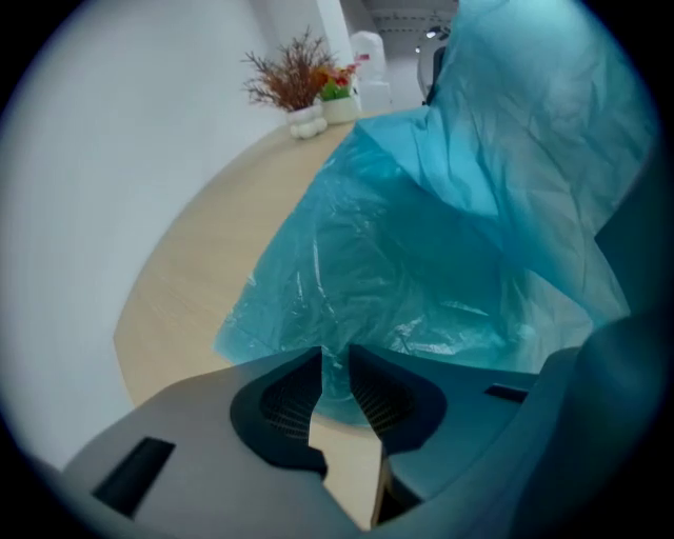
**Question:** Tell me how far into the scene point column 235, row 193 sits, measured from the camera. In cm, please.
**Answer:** approximately 27.9 cm

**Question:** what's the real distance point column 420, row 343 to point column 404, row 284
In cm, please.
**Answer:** approximately 5.0 cm

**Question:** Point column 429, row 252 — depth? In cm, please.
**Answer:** approximately 13.6 cm

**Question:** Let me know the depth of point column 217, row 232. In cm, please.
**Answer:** approximately 22.2 cm

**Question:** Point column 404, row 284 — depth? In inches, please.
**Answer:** approximately 5.0 in

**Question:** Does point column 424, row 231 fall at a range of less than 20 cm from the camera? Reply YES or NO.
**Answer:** YES

